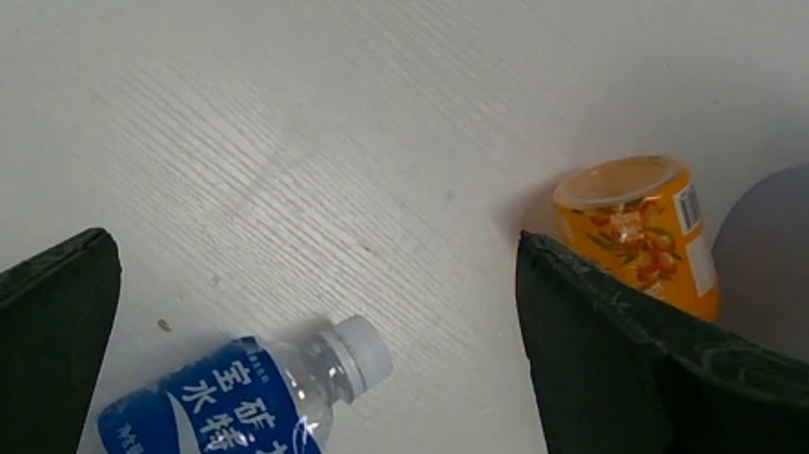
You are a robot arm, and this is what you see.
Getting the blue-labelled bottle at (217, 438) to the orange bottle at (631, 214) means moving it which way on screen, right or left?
Right.
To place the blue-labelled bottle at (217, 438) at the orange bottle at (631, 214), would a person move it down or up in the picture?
Up.
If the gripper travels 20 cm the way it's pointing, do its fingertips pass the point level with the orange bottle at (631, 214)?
Yes.
